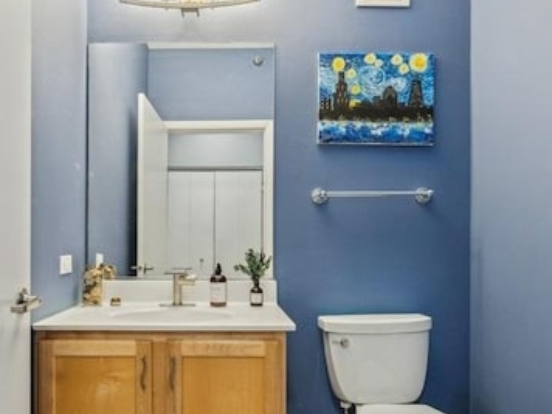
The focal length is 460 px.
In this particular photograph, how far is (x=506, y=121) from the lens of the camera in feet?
6.62

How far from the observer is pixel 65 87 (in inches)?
71.1

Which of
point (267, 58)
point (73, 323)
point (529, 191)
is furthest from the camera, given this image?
point (267, 58)

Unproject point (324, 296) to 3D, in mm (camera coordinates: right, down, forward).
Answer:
(216, 418, 2104)

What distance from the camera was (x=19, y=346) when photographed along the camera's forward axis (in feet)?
3.66

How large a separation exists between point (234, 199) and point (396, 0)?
118cm

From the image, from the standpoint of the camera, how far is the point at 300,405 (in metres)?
2.03

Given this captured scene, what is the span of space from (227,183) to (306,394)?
103 centimetres

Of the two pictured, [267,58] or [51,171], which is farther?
[267,58]

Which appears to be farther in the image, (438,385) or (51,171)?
(438,385)

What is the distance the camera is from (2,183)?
103cm

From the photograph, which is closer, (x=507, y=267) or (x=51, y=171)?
(x=51, y=171)

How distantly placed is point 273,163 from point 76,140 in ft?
2.88

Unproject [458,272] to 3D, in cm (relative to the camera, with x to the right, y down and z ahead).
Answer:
(83, 31, 221)

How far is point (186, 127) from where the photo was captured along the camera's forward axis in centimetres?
210

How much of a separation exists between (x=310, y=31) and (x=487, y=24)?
75cm

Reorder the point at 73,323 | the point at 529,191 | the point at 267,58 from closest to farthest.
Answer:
the point at 73,323
the point at 529,191
the point at 267,58

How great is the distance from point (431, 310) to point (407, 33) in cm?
129

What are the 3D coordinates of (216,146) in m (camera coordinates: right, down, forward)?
(-0.28, -0.27, 2.11)

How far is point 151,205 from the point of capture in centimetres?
205

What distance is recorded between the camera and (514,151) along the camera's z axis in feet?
6.42

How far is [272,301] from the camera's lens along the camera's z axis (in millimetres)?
2061

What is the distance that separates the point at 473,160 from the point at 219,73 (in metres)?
1.23
